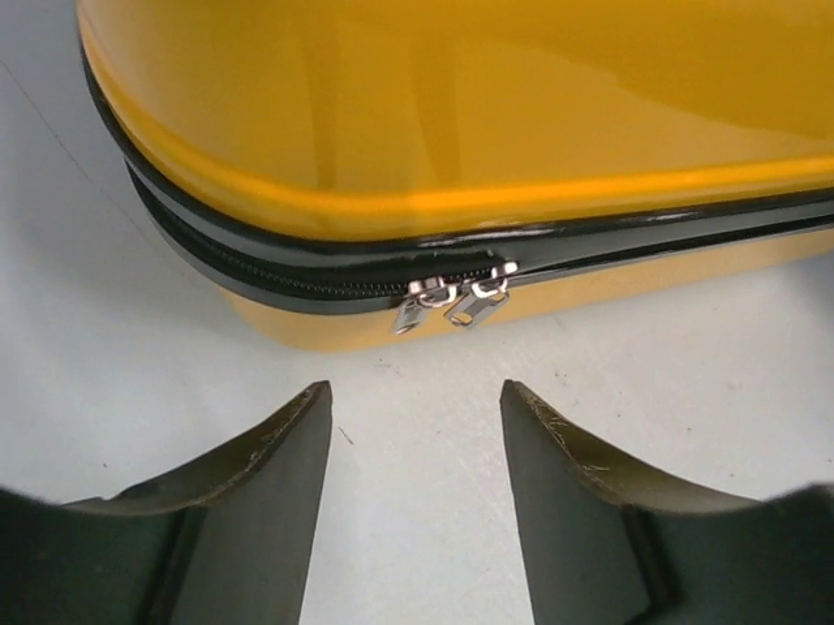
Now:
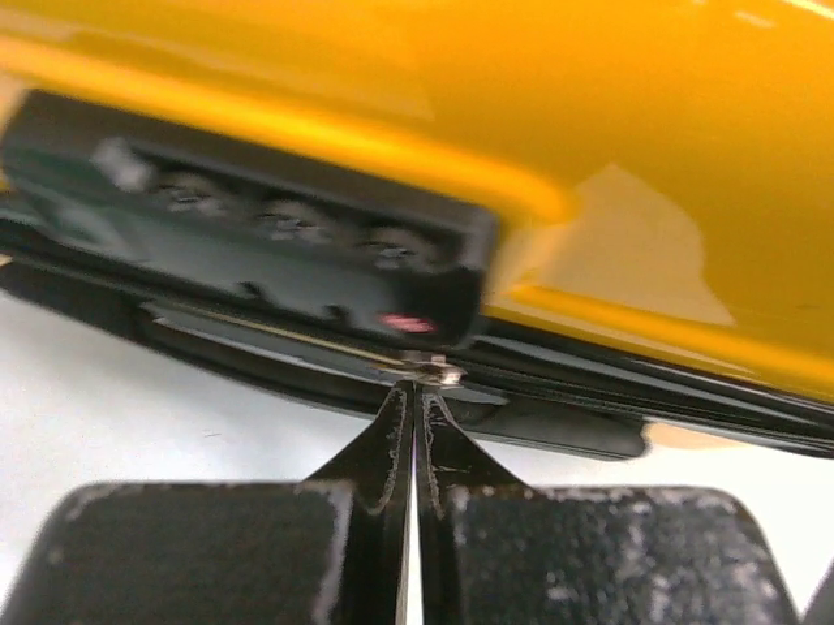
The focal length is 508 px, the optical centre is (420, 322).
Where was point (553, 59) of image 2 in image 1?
out of view
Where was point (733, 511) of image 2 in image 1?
on the gripper
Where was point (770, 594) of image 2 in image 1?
on the gripper
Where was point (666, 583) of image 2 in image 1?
on the gripper
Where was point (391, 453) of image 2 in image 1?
on the gripper
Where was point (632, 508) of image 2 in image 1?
on the gripper
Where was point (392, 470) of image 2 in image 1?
on the gripper
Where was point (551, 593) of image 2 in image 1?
on the gripper
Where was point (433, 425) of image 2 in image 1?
on the gripper
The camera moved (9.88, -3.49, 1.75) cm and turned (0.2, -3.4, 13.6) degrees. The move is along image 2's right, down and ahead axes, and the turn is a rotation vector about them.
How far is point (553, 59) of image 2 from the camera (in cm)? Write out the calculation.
Match in image 1: out of view, so can't triangulate
Depth by eye ≈ 5.7 cm
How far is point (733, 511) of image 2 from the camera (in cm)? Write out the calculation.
Match in image 1: it moves with the camera, so can't triangulate
Depth by eye ≈ 3.1 cm
